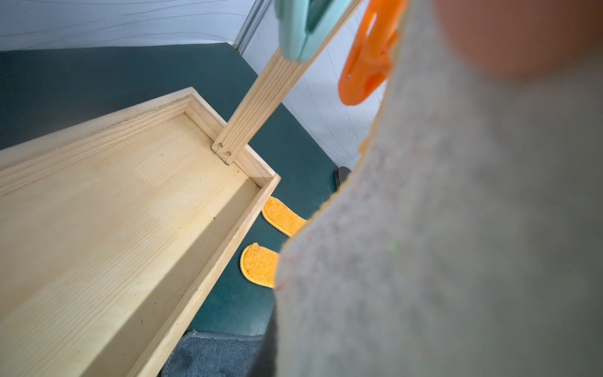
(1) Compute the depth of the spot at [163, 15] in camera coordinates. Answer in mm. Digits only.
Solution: 429
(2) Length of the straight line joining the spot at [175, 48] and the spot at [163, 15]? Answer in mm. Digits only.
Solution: 68
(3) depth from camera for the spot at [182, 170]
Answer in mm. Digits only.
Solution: 357
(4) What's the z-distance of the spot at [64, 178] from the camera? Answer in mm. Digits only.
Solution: 252
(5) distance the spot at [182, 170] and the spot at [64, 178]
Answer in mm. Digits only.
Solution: 135
